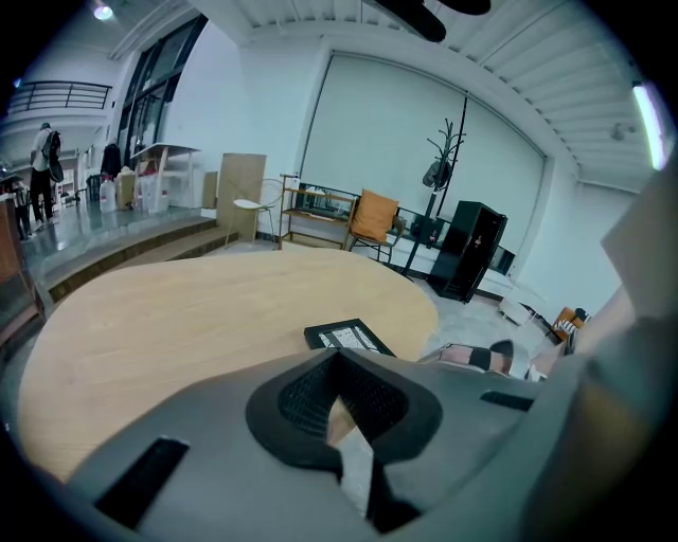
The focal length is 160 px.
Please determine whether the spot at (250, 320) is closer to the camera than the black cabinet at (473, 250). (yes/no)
yes
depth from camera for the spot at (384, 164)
The camera is 1.62 meters from the spot at (384, 164).
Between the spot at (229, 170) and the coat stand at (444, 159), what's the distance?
2.36 meters or so.
